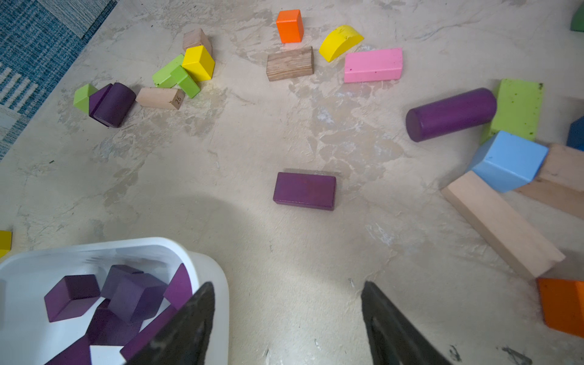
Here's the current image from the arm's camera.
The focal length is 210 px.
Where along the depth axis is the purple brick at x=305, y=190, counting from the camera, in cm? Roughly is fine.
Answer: about 20 cm
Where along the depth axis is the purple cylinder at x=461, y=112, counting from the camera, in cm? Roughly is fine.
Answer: about 17 cm
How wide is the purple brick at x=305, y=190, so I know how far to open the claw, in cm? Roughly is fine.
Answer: about 3 cm
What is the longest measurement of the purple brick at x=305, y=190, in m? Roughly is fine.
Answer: about 0.06 m
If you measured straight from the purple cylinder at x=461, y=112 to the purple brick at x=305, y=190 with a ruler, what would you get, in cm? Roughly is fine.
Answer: about 15 cm
